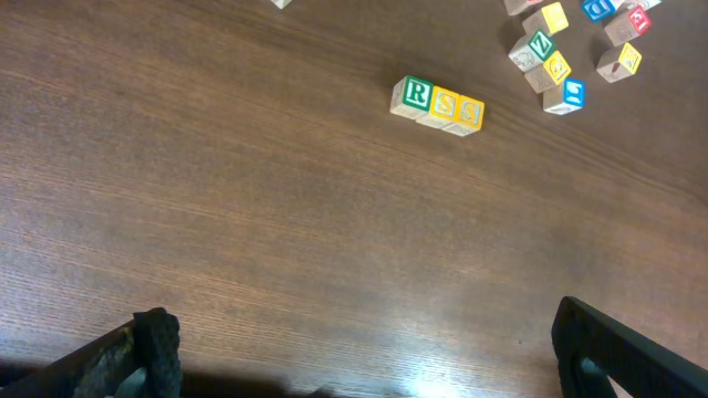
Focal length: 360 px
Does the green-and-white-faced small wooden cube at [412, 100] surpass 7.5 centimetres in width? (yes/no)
No

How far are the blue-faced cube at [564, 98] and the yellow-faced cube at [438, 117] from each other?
Around 16.6 centimetres.

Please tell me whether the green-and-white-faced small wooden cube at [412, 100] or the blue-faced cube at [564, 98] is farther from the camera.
The blue-faced cube is deeper.

